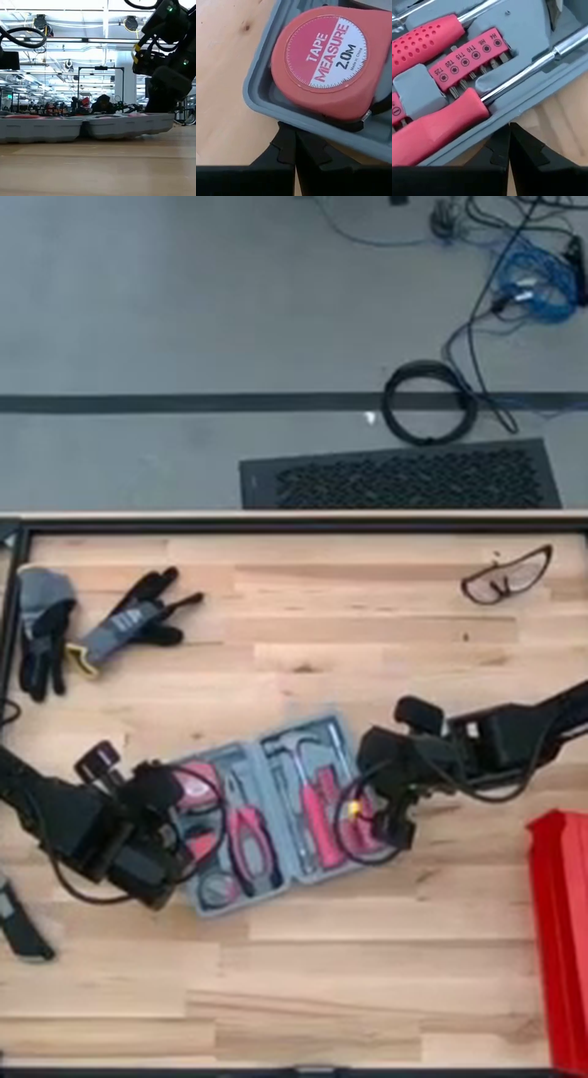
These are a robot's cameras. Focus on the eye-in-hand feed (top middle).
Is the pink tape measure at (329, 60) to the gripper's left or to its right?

I'm going with right.

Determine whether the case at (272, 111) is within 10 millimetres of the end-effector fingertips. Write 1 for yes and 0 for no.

0

